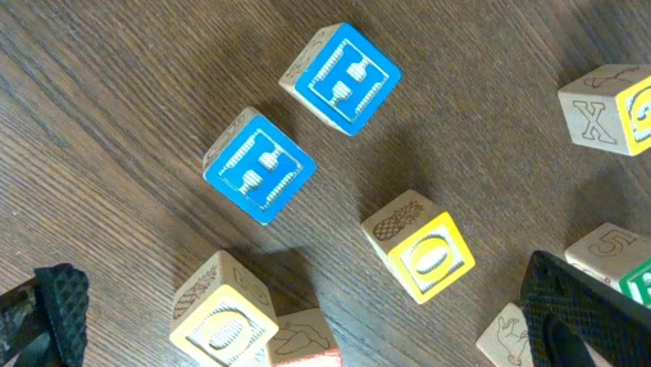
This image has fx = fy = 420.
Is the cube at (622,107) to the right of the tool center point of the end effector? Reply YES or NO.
YES
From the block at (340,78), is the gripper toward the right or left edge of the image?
left
